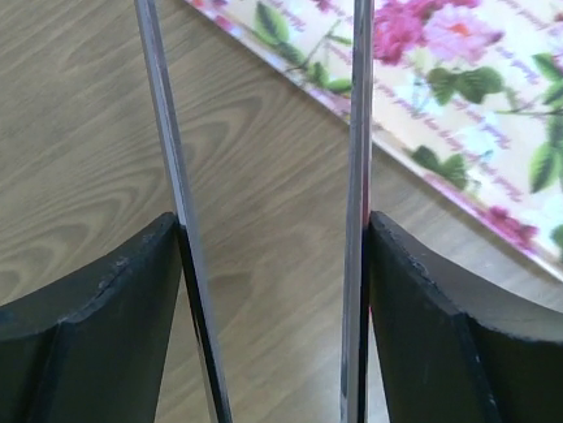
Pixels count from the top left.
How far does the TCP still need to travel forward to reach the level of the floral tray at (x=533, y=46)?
12.5 cm
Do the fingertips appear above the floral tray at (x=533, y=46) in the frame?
No
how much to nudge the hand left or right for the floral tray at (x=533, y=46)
Right: 13.1 cm
